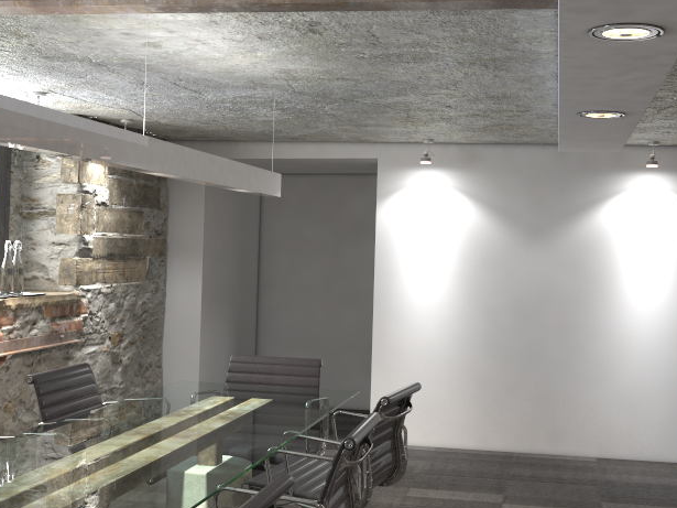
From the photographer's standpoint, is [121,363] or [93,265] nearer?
[93,265]

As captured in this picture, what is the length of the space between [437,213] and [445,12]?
12.6ft

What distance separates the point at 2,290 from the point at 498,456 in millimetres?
3362

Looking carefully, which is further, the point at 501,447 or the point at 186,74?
the point at 501,447

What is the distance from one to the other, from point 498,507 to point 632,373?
1.80m

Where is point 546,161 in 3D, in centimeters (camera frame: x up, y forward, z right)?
(64, 671, 145)

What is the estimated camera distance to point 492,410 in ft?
22.3

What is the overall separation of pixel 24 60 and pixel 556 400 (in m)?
4.19

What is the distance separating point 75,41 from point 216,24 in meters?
0.69

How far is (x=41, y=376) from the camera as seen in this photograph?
161 inches

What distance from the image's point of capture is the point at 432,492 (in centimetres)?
562

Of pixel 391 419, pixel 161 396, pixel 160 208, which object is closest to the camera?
pixel 391 419

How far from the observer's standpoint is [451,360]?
22.5ft

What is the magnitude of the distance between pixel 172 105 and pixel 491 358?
2863 mm

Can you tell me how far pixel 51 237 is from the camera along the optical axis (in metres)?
6.03

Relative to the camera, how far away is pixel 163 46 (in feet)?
12.5

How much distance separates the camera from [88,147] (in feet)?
9.34

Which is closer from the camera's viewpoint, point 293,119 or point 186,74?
point 186,74

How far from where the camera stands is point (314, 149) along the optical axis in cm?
708

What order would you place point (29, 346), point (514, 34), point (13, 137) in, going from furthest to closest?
point (29, 346) > point (514, 34) > point (13, 137)

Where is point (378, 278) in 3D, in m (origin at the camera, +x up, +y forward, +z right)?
(-0.17, 6.98, 0.29)

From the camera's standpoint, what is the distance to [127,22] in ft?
11.2

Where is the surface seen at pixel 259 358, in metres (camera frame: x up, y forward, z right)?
(-0.52, 4.92, -0.39)
